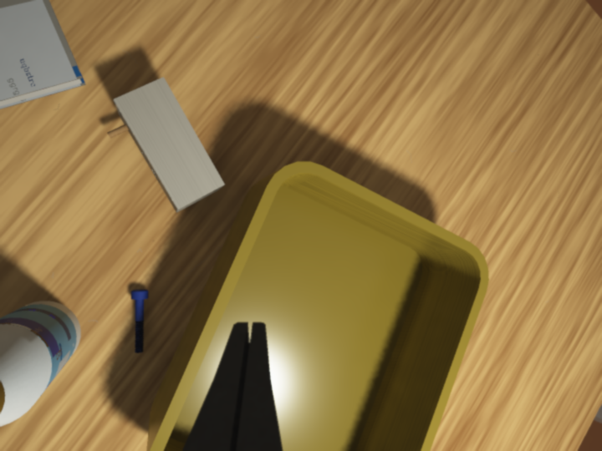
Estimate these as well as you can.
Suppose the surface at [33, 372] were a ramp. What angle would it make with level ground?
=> 69 degrees
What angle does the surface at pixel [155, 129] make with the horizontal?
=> 0 degrees
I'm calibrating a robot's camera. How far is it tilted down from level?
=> 73 degrees
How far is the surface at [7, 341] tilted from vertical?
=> 21 degrees
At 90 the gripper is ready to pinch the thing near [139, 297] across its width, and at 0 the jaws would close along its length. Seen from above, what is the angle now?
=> 90 degrees
